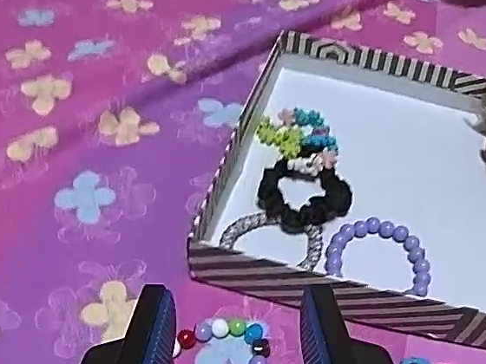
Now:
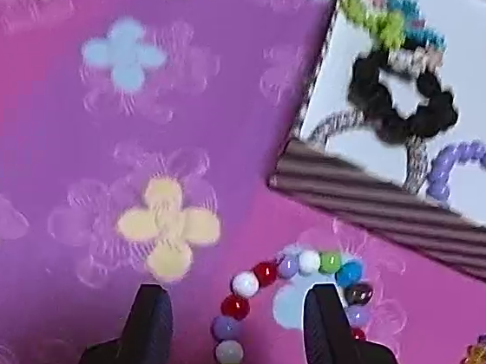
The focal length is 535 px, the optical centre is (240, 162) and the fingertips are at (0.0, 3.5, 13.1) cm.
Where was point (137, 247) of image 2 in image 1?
[95, 328]
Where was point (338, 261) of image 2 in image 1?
[242, 326]
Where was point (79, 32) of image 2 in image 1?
[52, 185]
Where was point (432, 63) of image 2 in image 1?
[328, 162]
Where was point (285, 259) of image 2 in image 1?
[200, 327]
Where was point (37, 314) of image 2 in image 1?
out of view
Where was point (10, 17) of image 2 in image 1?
[2, 179]
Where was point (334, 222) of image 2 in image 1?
[245, 298]
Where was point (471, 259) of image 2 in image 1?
[366, 312]
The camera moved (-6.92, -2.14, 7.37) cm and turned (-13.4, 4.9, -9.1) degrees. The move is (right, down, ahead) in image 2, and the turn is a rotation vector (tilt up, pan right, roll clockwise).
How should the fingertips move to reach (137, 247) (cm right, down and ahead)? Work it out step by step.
Same point in image 1: (95, 328)
Lens distortion: too large to triangulate
Depth by eye ≈ 19.6 cm
Right of the camera ≈ -3.9 cm
Down from the camera ≈ 3.2 cm
Offset = (right, down, depth) − fingertips = (-3.9, 3.2, 19.6) − (0.0, 3.5, 13.1) = (-3.9, -0.3, 6.5) cm
Would the fingertips close on that exact spot? no
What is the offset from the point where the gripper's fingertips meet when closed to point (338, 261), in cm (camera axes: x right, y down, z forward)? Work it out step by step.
Same point in image 1: (242, 326)
Lens distortion: small
With the camera's turn undone = (242, 326) rotated by (13.4, -4.9, 9.1) degrees = (182, 192)
Shift in x = 182 − 338 = -156 px
Pixels from centre = 182 − 240 = -58 px
Depth = (focal length × move right − pixels from centre × move ahead) / shift = (535 × (-6.92) − (-58) × 7.37) / (-156) = (-3702.2 − (-427.46)) / (-156) = -3274.74 / (-156) = 21.0 cm
Right of the camera = (x − centre x) × depth / focal length = (338 − 240) × 21.0 / 535 = 3.8 cm
Down from the camera = (y − centre y) × depth / focal length = (261 − 162) × 21.0 / 535 = 3.9 cm
Offset = (right, down, depth) − fingertips = (3.8, 3.9, 21.0) − (0.0, 3.5, 13.1) = (3.8, 0.4, 7.9) cm
Would the fingertips close on that exact spot? no
